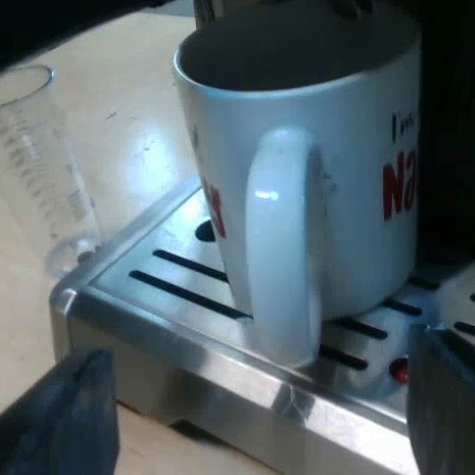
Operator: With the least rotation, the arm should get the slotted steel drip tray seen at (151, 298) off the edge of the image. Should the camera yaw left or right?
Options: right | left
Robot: right
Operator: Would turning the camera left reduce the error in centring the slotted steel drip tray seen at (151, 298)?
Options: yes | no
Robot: yes
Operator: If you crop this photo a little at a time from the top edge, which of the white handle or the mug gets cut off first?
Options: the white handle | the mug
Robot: the mug
